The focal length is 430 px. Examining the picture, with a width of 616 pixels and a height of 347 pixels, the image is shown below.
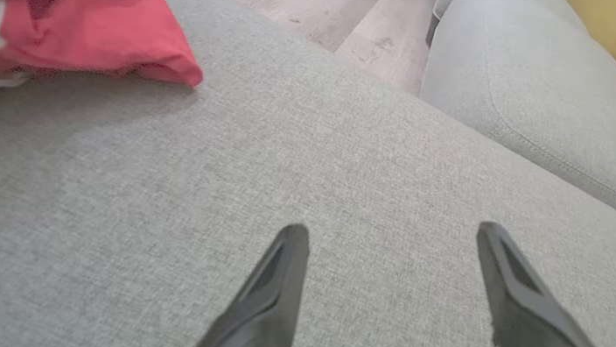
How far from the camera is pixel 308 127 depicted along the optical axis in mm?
257

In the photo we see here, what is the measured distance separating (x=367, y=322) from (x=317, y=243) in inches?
1.64

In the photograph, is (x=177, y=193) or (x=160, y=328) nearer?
(x=160, y=328)

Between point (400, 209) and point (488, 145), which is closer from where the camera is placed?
point (400, 209)

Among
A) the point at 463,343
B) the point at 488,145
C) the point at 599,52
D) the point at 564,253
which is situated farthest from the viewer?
the point at 599,52

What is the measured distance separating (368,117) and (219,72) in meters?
0.099

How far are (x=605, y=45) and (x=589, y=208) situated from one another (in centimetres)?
151.8

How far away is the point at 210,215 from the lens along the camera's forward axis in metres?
0.185

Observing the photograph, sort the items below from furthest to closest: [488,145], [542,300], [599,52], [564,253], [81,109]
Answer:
[599,52] > [488,145] > [564,253] > [81,109] > [542,300]

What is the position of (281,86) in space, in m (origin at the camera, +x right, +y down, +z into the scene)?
(-0.016, -0.055, 0.284)

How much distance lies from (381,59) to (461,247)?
1221mm

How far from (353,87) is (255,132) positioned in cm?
12.1

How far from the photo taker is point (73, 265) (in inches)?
6.10

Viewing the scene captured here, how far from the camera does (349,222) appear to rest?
0.208 meters

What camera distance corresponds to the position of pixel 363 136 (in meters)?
0.273

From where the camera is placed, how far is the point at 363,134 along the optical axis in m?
0.275

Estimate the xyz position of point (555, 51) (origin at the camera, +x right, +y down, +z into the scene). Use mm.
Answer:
(494, -250, 801)

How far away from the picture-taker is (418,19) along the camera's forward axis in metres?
1.834

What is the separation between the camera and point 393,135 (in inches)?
11.33

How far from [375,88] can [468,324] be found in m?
0.217

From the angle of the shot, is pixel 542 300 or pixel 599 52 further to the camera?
pixel 599 52

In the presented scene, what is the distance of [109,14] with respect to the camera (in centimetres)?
20.6

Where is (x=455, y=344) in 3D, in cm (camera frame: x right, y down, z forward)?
(6.3, 7.4, 17.2)
